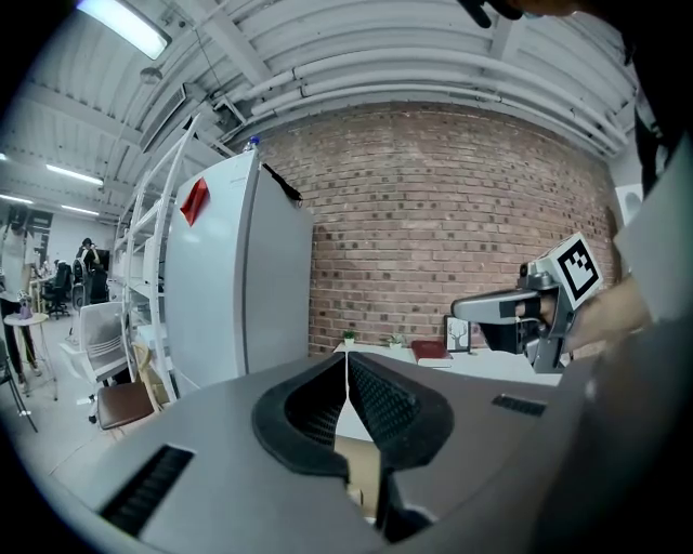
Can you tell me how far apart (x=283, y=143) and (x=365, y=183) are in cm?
85.7

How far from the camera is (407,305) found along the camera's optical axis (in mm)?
862

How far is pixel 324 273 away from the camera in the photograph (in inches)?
38.52

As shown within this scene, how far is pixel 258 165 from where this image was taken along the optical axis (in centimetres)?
44.0

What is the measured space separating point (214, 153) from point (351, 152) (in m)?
0.885

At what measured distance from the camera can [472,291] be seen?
2.549ft

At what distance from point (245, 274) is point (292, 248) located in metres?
0.310

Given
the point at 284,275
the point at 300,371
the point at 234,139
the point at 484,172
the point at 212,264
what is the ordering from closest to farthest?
1. the point at 300,371
2. the point at 212,264
3. the point at 284,275
4. the point at 484,172
5. the point at 234,139

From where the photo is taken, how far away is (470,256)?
2.572 ft

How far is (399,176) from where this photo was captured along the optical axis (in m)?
0.884

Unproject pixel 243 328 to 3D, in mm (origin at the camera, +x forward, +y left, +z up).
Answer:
(435, 307, -157)

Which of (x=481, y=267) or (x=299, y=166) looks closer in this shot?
(x=481, y=267)

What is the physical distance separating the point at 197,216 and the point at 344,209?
75.7cm

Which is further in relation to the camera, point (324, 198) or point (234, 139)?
point (234, 139)

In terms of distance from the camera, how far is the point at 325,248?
0.980 metres

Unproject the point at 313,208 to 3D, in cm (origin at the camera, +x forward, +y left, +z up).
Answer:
(100.8, 20.6, 44.4)

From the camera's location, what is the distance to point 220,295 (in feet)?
1.321

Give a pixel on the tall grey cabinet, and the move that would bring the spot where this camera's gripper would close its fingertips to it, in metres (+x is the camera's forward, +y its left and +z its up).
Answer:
[234, 286], offset (0.290, 0.312, 0.027)
